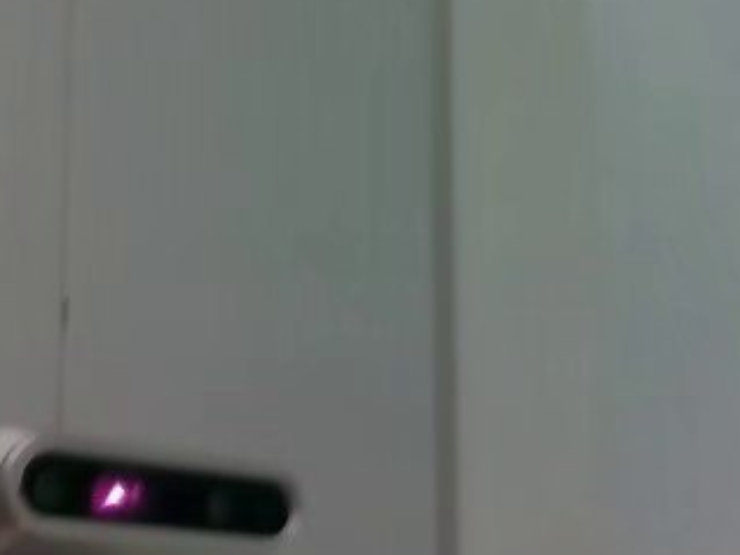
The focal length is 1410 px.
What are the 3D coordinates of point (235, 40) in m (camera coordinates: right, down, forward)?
(-0.141, -0.249, 1.499)

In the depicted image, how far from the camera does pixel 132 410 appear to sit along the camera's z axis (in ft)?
4.808

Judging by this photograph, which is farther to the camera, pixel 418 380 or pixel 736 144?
pixel 418 380

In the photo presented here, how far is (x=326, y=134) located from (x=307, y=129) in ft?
0.066

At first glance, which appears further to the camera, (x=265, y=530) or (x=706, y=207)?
(x=706, y=207)

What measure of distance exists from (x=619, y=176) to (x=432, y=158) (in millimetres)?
521

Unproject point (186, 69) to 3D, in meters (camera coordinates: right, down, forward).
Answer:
(-0.190, -0.217, 1.492)

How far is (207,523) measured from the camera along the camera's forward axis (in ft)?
1.333

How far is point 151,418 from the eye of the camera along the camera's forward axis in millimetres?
1467

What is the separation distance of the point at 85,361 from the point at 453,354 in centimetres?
36.8

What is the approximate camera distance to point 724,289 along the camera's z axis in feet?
2.825

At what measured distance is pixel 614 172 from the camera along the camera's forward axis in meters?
1.011

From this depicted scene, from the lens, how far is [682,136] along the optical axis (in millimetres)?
910

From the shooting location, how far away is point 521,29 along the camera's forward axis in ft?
4.235

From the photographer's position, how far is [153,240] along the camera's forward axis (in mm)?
1478

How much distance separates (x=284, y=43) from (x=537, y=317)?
0.451 meters

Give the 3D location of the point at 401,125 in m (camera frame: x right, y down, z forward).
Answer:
(0.033, -0.162, 1.508)

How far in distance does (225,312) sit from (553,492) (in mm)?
434

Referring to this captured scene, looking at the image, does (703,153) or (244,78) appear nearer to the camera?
(703,153)

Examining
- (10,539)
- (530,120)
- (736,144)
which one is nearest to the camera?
(10,539)

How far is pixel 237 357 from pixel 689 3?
723 millimetres

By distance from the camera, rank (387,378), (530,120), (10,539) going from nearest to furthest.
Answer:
(10,539) → (530,120) → (387,378)

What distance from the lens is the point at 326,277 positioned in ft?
4.894
